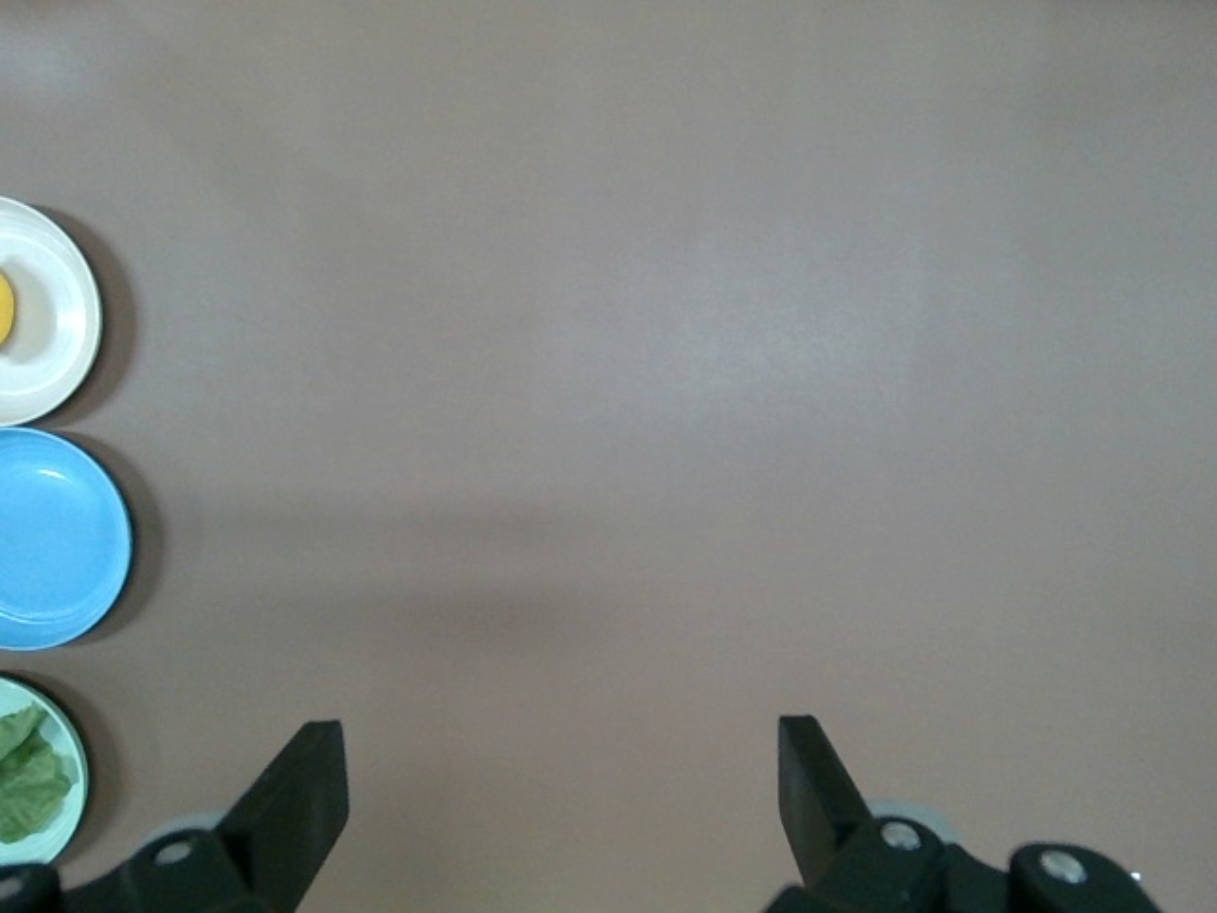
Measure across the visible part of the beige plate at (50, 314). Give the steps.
Real span ≈ 16.2 cm
Edge pixels: (52, 221), (52, 409)
Apparent span = 409 − 221 = 188 px
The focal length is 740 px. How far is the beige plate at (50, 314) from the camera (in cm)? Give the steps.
Depth = focal length × real span / apparent span = 740 × 16.2 / 188 = 63.8 cm
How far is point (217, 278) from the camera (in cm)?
65.0
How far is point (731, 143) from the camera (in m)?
0.630
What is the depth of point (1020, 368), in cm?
63.9
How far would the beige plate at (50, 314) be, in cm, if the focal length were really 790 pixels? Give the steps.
Depth = focal length × real span / apparent span = 790 × 16.2 / 188 = 68.1 cm
